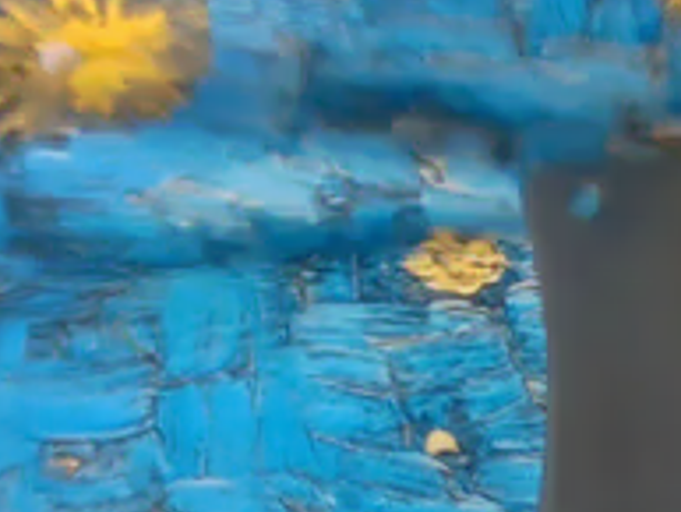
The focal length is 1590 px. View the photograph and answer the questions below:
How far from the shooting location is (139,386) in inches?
16.63

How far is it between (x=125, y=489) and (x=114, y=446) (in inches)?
0.44

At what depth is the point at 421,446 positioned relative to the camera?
1.337 feet

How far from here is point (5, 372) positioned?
0.430 metres

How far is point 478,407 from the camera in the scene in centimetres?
40.5

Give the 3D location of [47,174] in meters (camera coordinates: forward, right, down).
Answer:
(0.426, -0.073, -0.020)

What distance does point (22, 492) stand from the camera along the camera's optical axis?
1.410ft

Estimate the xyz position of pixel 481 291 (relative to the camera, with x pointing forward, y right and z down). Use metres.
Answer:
(0.404, 0.035, 0.009)

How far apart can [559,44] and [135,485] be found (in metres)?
0.157

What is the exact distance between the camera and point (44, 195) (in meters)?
0.427

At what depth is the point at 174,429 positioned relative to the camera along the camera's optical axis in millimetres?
421

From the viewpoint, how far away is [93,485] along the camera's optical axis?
1.395 ft

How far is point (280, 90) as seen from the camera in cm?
41.3

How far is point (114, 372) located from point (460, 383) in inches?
3.51

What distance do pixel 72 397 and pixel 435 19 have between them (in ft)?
0.441

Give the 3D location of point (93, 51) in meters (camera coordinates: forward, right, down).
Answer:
(0.423, -0.061, -0.051)

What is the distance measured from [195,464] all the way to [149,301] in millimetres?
43
